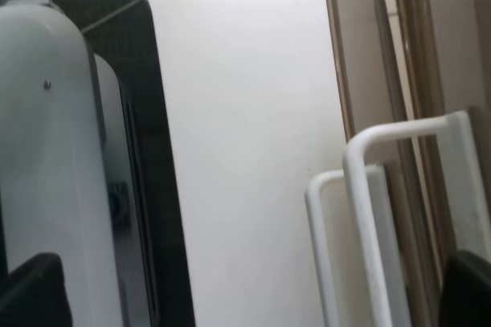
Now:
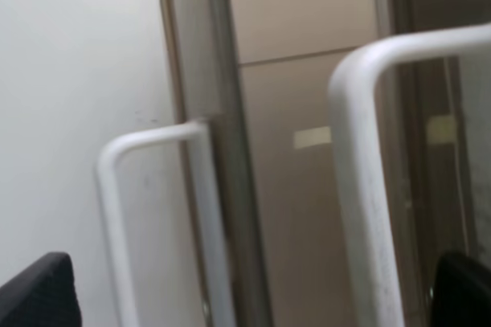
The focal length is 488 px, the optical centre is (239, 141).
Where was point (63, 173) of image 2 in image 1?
[252, 212]
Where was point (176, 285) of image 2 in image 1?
[339, 318]
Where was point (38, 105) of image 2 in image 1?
[237, 159]
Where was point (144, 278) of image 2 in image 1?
[312, 307]
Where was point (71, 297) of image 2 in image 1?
on the gripper
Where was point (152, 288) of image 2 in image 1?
[318, 317]
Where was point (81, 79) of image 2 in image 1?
[269, 139]
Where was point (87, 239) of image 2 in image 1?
[267, 268]
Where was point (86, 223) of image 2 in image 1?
[267, 254]
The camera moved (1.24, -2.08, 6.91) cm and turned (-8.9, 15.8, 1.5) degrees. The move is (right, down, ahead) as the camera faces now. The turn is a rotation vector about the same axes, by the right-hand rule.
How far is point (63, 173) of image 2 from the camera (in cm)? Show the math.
Match in image 1: (252, 212)
Lens distortion: small
Corrected for the turn = (252, 212) rotated by (8.9, -15.8, -1.5) degrees = (116, 138)
Disparity in x = 116 − 63 = 53 px
Pixels from centre = 116 − 239 = -123 px
Depth = (focal length × move right − pixels from centre × move ahead) / disparity = (488 × 1.24 − (-123) × 6.91) / 53 = (605.12 − (-849.93)) / 53 = 1455.05 / 53 = 27.5 cm
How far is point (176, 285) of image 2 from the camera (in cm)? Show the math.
Match in image 1: (339, 318)
Lens distortion: small
Corrected for the turn = (339, 318) rotated by (8.9, -15.8, -1.5) degrees = (205, 233)
Disparity in y = 233 − 285 = -52 px
Pixels from centre = 233 − 141 = 92 px
Depth = (focal length × move down − pixels from centre × move ahead) / disparity = (488 × (-2.08) − 92 × 6.91) / (-52) = (-1015.04 − 635.72) / (-52) = -1650.76 / (-52) = 31.7 cm
